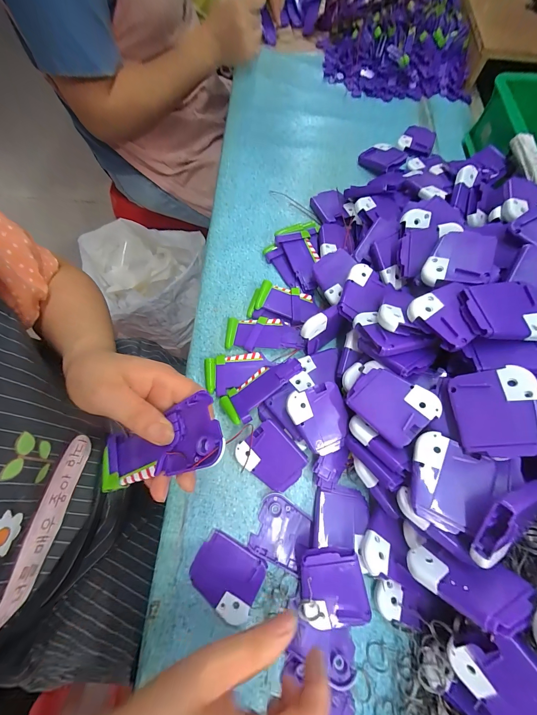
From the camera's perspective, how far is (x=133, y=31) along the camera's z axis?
0.49 metres

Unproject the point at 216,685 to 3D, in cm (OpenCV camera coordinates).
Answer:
(-2.9, 18.5, 16.0)

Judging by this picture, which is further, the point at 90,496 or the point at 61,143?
the point at 61,143

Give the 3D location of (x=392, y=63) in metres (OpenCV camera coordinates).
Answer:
(0.200, -0.476, 0.460)

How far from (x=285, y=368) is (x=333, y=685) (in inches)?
10.07

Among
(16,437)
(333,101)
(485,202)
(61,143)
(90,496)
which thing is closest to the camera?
(16,437)

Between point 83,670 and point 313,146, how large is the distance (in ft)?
2.42

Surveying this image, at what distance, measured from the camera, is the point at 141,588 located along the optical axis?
31.2cm

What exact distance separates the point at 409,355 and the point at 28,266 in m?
0.37

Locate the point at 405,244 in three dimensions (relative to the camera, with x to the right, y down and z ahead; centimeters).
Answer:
(13.6, -11.2, 28.1)

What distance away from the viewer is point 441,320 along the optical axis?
0.754 ft

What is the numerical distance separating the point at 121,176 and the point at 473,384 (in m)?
0.83

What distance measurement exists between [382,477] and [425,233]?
234mm

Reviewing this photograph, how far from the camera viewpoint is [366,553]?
0.23 meters

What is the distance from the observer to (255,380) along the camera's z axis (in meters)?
0.30

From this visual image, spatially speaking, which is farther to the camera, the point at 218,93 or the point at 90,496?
the point at 218,93

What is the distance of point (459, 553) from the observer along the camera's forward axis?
0.649ft

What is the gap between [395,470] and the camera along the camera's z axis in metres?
0.23

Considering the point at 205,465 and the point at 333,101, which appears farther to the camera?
the point at 333,101

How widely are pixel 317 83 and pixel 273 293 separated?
1.499 feet

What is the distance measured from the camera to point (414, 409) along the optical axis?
22.9 centimetres

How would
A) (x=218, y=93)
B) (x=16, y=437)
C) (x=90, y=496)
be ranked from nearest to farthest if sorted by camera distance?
(x=16, y=437)
(x=90, y=496)
(x=218, y=93)

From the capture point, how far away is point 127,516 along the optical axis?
0.36 m
